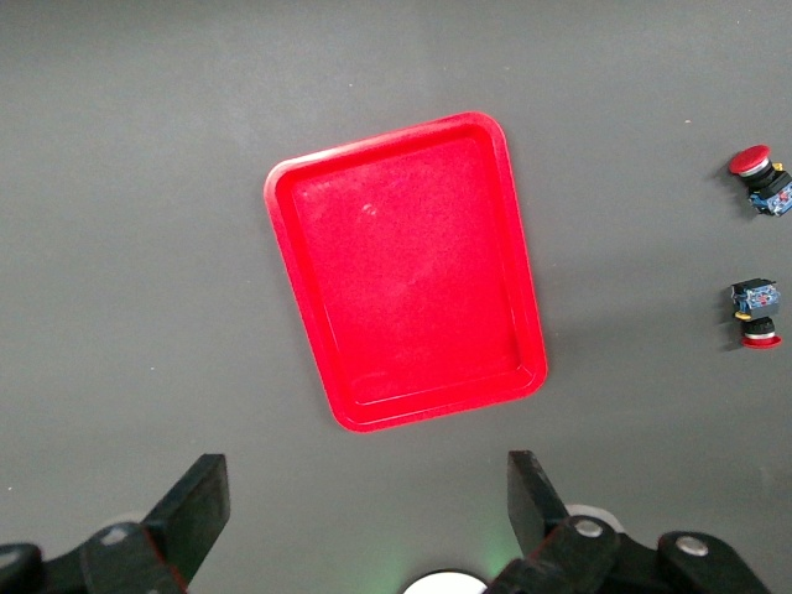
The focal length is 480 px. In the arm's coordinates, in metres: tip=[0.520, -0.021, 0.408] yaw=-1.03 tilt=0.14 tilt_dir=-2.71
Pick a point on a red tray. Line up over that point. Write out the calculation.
Red tray: at (408, 272)
Where the gripper would land: (396, 275)
Error right in the picture ≈ 0.015 m
Error up in the picture ≈ 0.003 m
Picture right, in the arm's axes = (cos(yaw), sin(yaw)) = (cos(-1.03), sin(-1.03)) = (0.515, -0.857)
Picture up, in the arm's axes = (-sin(yaw), cos(yaw)) = (0.857, 0.515)
Move = error right × picture right + error up × picture up = 0.015 × (0.515, -0.857) + 0.003 × (0.857, 0.515) = (0.010, -0.011) m
New position = tip + move = (0.520, -0.021) + (0.010, -0.011) = (0.530, -0.032) m
Length of the move = √(0.010² + (-0.011)²) = 0.015 m
Lined up before the move (within 0.02 m)? 0.015 < 0.02, so yes
